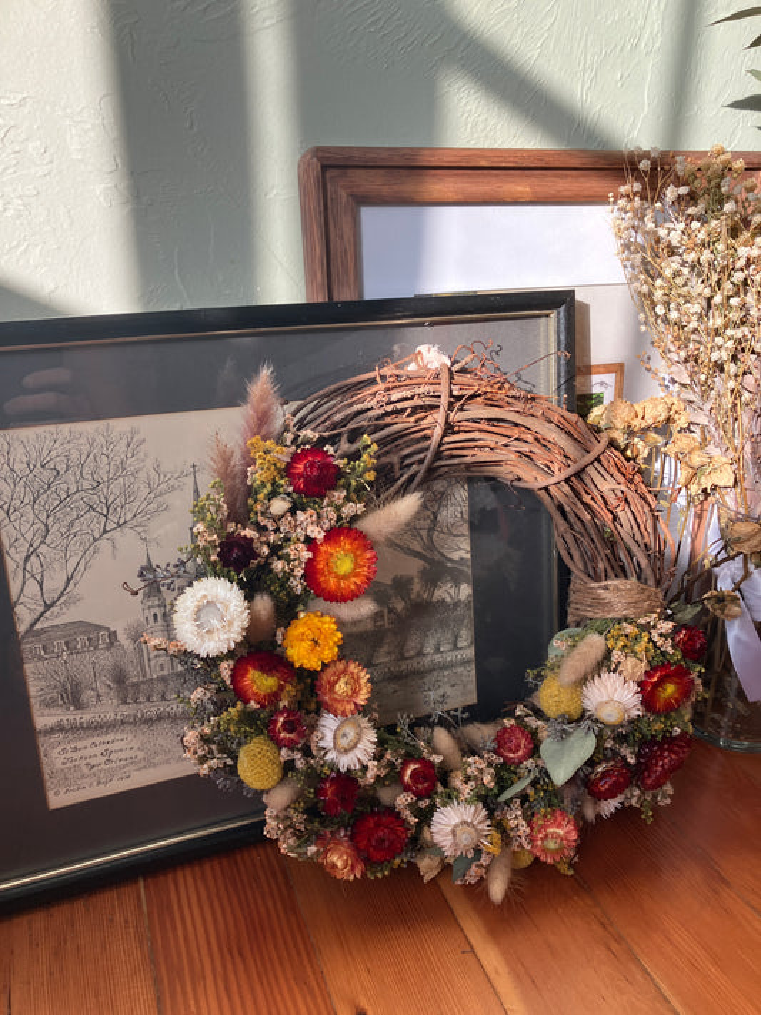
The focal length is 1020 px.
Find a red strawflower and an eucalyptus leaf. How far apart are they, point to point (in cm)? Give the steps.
Red strawflower: pixel (340, 564), depth ≈ 69.5 cm
Eucalyptus leaf: pixel (567, 754), depth ≈ 72.8 cm
Offset across the image ≈ 21.1 cm
Depth offset = 72.8 − 69.5 = 3.3 cm
Total distance = √(offset across the image² + depth offset²) = √(21.1² + 3.3²) = 21.4 cm
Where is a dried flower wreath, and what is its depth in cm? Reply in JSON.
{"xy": [321, 578], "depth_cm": 69.8}
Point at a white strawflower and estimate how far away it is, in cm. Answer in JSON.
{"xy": [210, 617], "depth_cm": 68.0}
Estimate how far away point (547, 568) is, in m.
0.851
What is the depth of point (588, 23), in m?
0.872
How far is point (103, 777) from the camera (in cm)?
75.4
